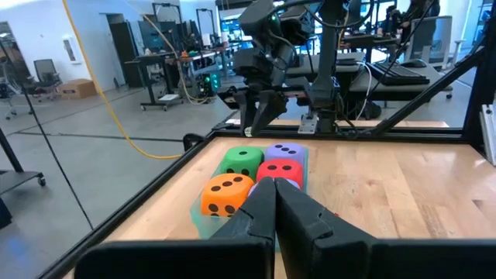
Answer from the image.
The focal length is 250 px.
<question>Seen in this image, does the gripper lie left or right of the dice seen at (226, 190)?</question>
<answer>Right</answer>
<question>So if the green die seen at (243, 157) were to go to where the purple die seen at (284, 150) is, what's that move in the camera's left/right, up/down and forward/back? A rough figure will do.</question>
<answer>Right 3 inches, up 1 inch and forward 1 inch</answer>
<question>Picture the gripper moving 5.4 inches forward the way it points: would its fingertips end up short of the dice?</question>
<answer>Yes</answer>
